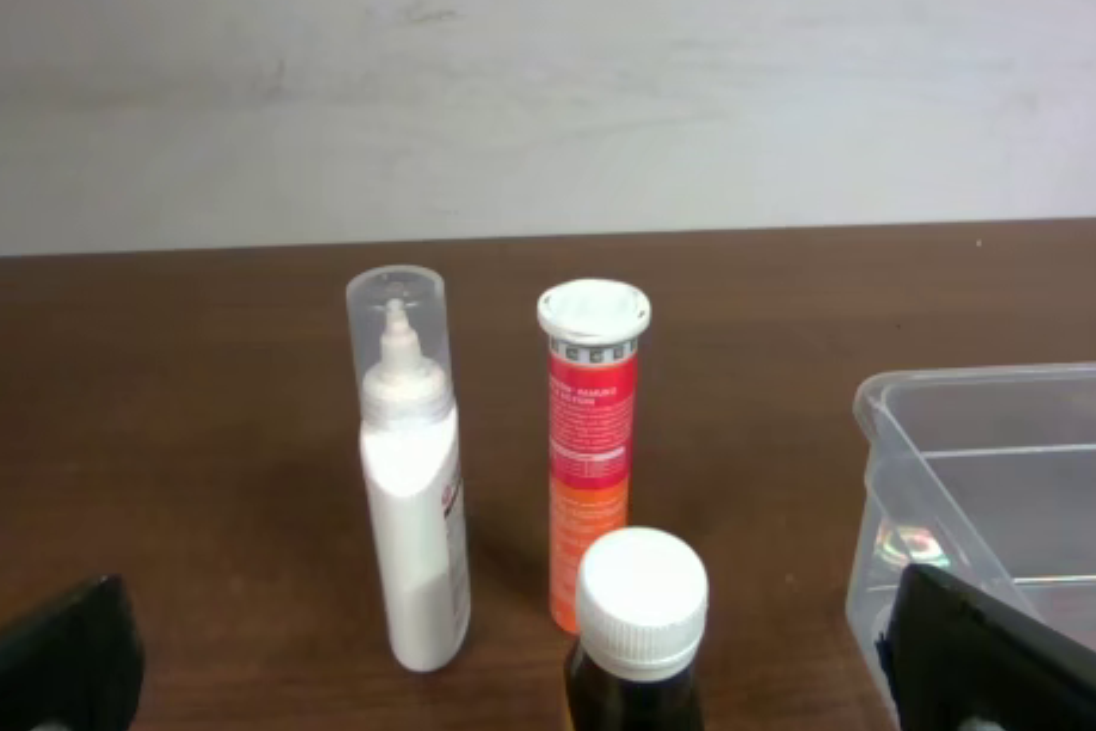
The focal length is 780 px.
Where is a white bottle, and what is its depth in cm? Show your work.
Position in the image: (409, 431)
Edge pixels: (367, 474), (458, 468)
Size in the image = sqrt((458 - 367)**2 + (474 - 468)**2) = 91 px
Actual size ~ 2.8 cm
Depth = focal length * actual size / size in the image = 780 * 2.8 / 91 = 24.0 cm
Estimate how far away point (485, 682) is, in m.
0.281
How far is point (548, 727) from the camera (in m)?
0.265
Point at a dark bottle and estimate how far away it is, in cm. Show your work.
Position in the image: (643, 584)
Edge pixels: (574, 645), (696, 647)
Size in the image = sqrt((696 - 574)**2 + (647 - 645)**2) = 122 px
Actual size ~ 2.8 cm
Depth = focal length * actual size / size in the image = 780 * 2.8 / 122 = 17.9 cm
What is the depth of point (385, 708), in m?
0.273
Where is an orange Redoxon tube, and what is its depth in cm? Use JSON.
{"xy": [595, 311], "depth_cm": 23.5}
